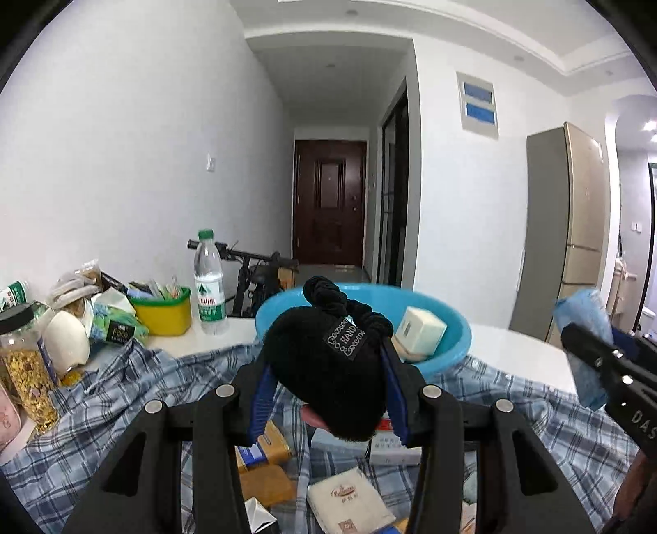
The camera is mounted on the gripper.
The distance from the camera to the surface at [265, 206] comes out to 251.1 cm.
The surface at [186, 93] and the surface at [291, 284] are 243.1 cm apart.
From where the picture was taken, the surface at [201, 458] is about 4.8 cm away.
Looking through the camera, the surface at [452, 415] is about 6.4 cm away.
In this image, the depth of the surface at [291, 284] is roughly 303.5 cm.
Measured in 3D, the distance from the surface at [201, 458] to the surface at [452, 415] is 7.5 cm.
